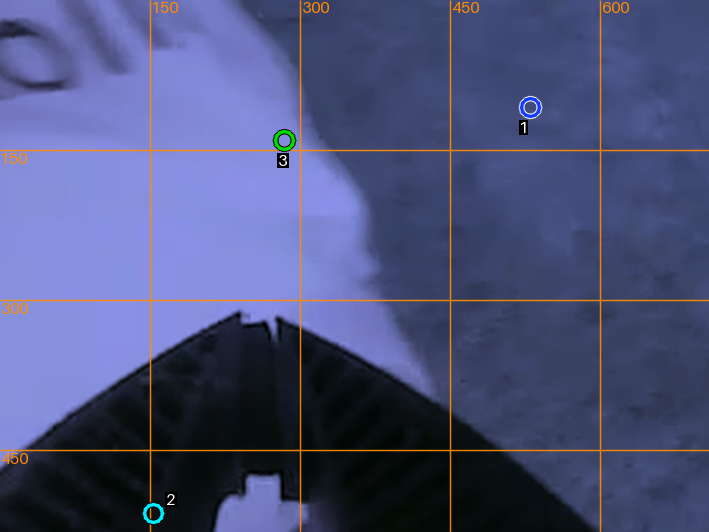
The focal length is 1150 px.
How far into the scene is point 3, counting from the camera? 0.183 meters.
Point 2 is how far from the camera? 0.099 meters.
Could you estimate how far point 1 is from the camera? 0.190 meters.
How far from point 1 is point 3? 0.042 meters.
